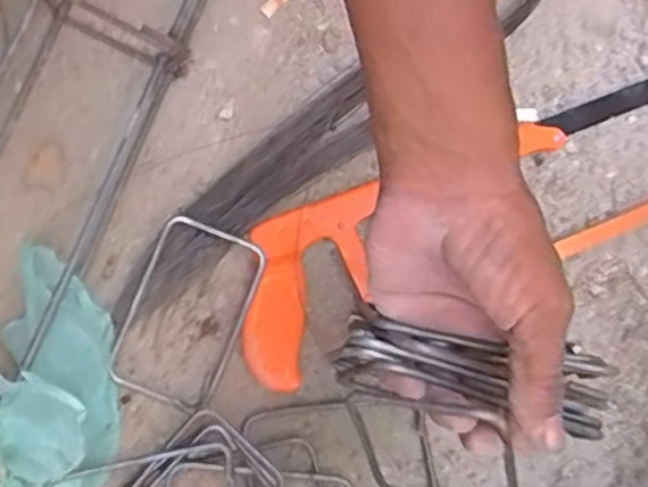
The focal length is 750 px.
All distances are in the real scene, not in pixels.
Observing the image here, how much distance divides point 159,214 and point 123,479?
17.5 cm

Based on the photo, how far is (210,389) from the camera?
49.4 centimetres

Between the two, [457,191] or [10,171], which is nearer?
[457,191]

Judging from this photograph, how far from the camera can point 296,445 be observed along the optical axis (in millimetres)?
497

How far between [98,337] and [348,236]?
18.3 cm

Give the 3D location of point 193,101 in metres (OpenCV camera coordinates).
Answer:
(-0.094, -0.102, 0.528)

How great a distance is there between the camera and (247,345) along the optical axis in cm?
49.3

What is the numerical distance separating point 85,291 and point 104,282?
0.03 meters

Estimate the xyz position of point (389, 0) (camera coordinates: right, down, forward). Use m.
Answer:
(0.025, -0.102, 0.321)

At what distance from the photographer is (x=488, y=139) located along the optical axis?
1.097 feet

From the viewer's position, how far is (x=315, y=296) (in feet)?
1.73

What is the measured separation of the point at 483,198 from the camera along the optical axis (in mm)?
337

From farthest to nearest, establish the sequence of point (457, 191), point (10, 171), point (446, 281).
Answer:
point (10, 171), point (446, 281), point (457, 191)

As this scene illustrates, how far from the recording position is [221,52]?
1.772ft

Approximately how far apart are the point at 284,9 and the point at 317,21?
0.03 m

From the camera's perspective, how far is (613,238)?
585 millimetres

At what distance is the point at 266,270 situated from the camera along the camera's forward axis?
50.1 centimetres

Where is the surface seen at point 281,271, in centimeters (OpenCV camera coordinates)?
(-3.1, 1.8, 50.1)

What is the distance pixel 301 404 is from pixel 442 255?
0.632 ft

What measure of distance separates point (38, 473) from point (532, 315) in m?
0.28

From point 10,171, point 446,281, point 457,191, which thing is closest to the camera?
point 457,191

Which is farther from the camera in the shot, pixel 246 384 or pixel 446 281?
pixel 246 384
